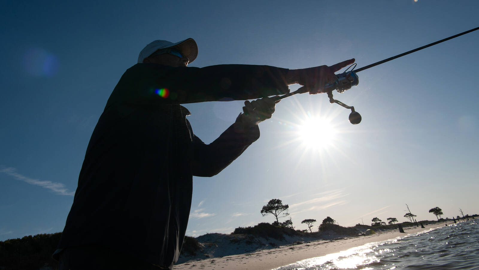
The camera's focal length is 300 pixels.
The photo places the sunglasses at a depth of 1.153 m.
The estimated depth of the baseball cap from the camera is 1.154 m.
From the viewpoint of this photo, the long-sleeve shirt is 0.855 m away.
